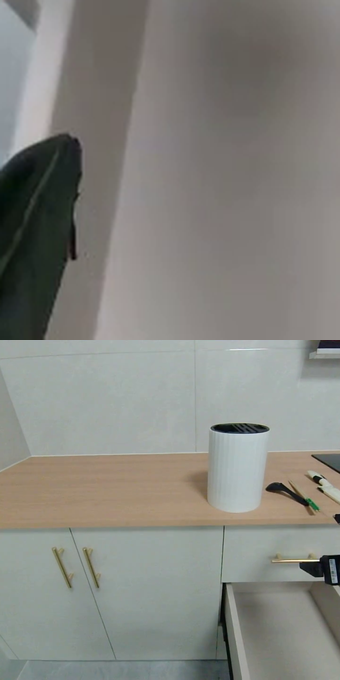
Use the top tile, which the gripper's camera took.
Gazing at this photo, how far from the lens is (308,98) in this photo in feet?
1.605

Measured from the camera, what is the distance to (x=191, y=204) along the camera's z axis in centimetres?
49.6

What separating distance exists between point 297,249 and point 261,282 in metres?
0.033

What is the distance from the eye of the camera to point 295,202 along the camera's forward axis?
1.567ft

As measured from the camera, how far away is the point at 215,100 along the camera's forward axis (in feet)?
1.658

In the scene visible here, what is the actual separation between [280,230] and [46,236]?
1.245 ft

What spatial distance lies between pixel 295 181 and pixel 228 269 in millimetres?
76

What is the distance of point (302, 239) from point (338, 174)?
51 mm

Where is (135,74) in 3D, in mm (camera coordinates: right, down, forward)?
(-22, -68, 518)

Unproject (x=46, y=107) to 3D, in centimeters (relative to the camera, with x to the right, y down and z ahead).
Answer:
(-6.5, -3.4, 40.8)

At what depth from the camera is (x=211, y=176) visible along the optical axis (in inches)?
19.53

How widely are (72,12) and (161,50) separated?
110 mm

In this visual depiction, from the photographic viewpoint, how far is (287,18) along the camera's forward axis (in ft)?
1.654

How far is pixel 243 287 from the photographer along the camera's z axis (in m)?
0.476

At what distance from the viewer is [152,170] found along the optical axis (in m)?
0.509

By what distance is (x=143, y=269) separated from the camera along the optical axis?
495 mm

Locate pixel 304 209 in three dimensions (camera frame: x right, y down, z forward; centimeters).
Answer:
(9.2, 2.7, 47.5)
